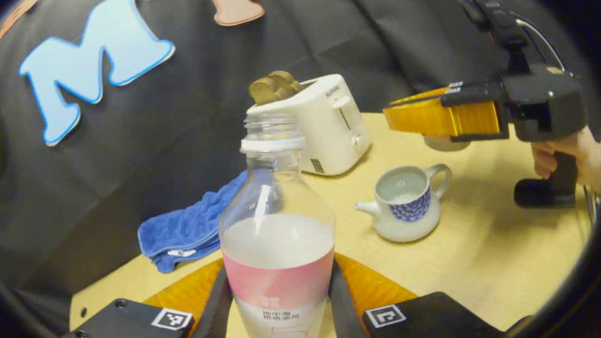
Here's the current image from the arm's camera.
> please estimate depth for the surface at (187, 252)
about 34.4 centimetres
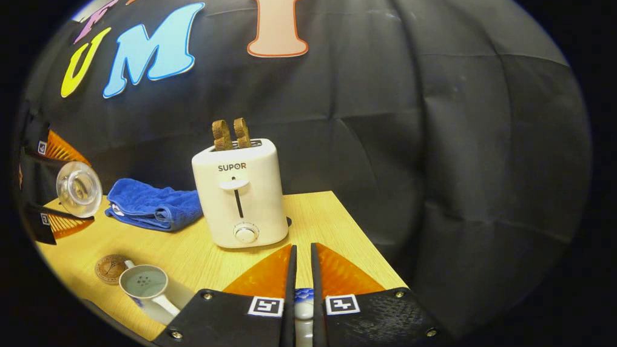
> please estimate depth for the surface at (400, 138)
about 39.6 centimetres
